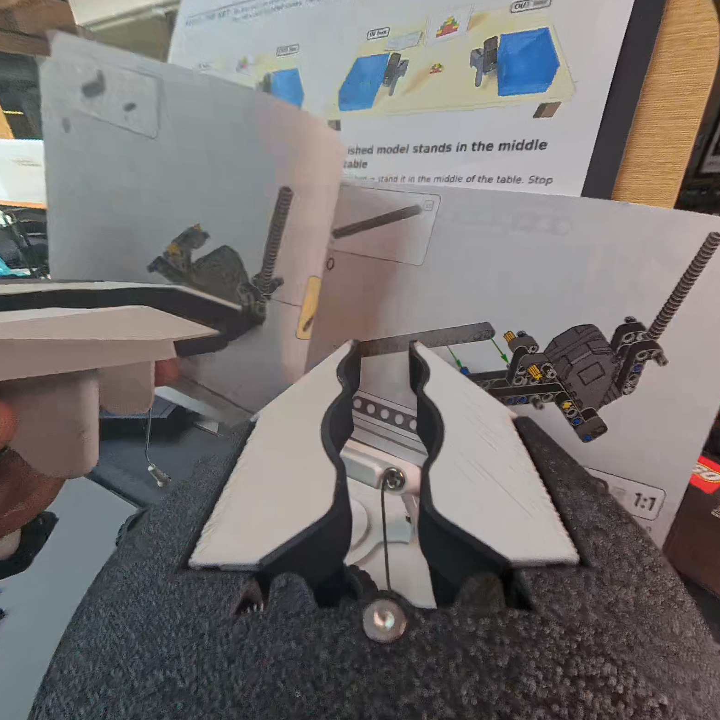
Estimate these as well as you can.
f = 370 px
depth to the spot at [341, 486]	75mm
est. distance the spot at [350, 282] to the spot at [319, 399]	105mm
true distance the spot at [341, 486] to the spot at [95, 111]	151mm
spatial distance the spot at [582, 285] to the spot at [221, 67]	257mm
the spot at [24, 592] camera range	307mm
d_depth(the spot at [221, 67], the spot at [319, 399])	151mm
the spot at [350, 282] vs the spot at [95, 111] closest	the spot at [95, 111]
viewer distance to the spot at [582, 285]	141mm
